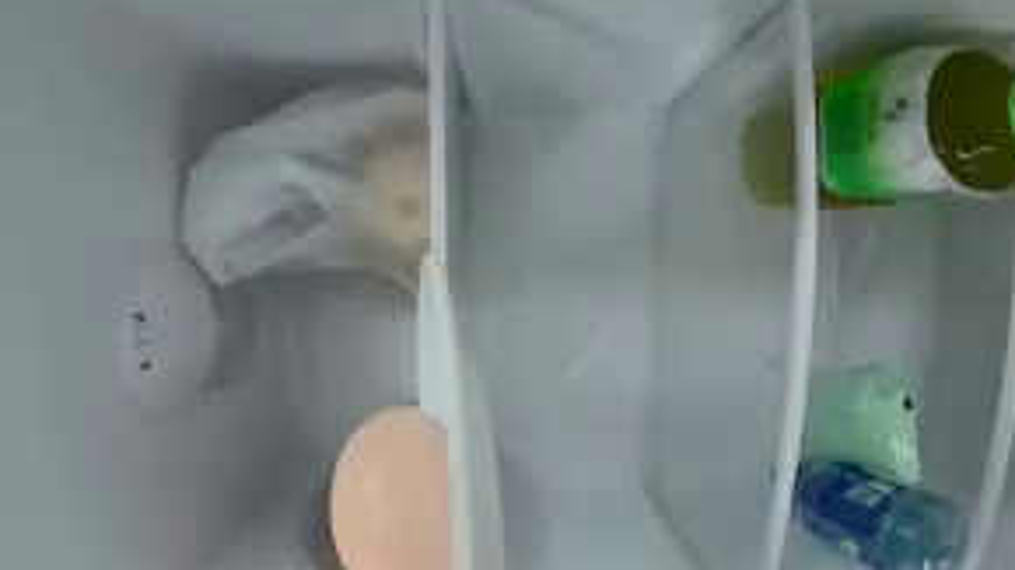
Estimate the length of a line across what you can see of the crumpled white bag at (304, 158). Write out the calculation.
Real size ≈ 12.9 cm
Opposite edges: (304, 96), (304, 271)
Size in the image = 271 − 96 = 175 px
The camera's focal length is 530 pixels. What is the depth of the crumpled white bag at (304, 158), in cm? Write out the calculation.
Depth = focal length × real size ÷ size in the image = 530 × 12.9 ÷ 175 = 39.1 cm
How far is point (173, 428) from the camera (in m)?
0.360
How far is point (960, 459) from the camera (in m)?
0.431
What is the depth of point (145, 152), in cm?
30.6
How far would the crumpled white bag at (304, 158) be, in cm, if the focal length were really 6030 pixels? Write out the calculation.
Depth = focal length × real size ÷ size in the image = 6030 × 12.9 ÷ 175 = 444.5 cm
